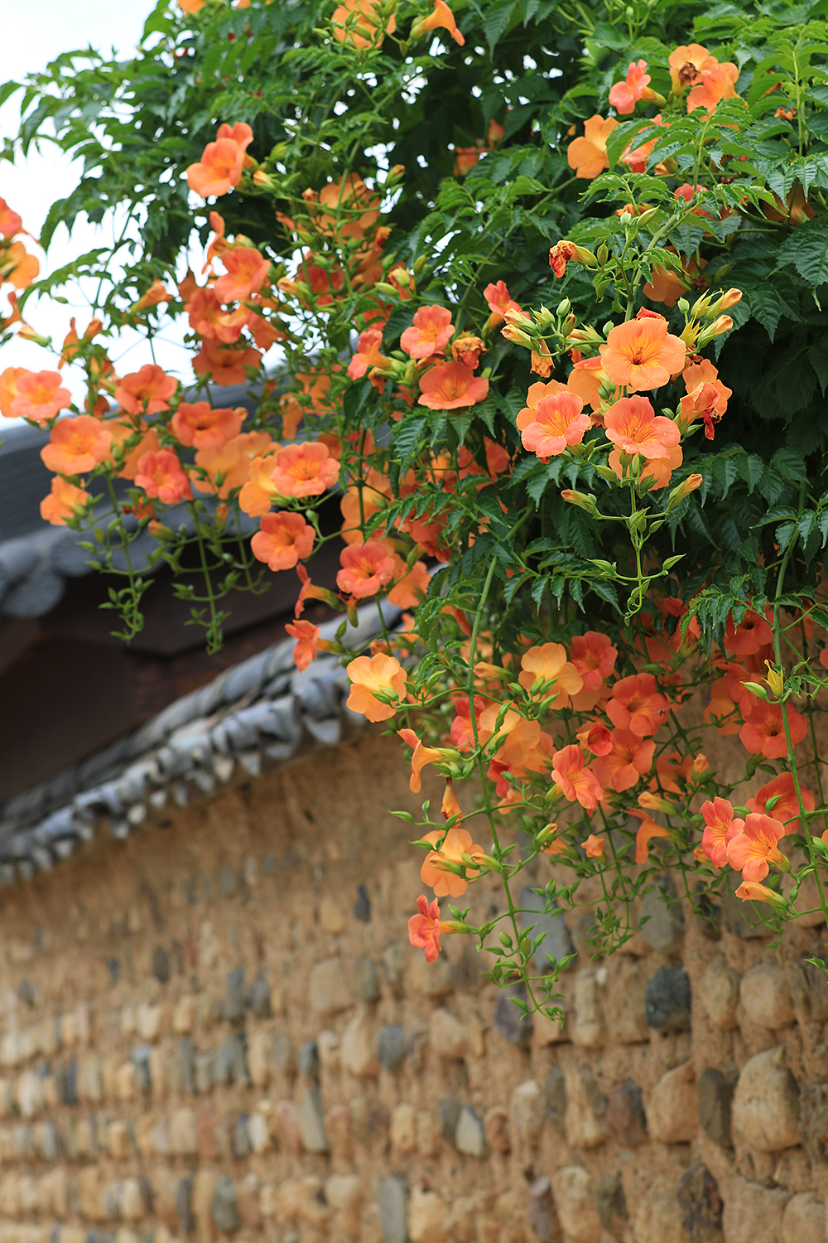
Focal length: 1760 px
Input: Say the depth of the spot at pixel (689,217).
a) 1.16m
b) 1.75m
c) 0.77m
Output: b
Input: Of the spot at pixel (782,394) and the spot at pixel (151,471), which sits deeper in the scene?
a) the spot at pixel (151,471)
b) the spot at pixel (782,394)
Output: a
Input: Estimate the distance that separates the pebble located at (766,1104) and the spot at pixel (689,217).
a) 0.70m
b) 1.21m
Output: b
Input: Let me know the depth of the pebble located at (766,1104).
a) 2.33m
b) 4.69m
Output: a
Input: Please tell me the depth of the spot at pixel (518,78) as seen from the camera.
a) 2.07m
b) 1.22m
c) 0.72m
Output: a
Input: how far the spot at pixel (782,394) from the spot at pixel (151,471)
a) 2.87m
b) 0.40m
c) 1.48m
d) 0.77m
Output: d
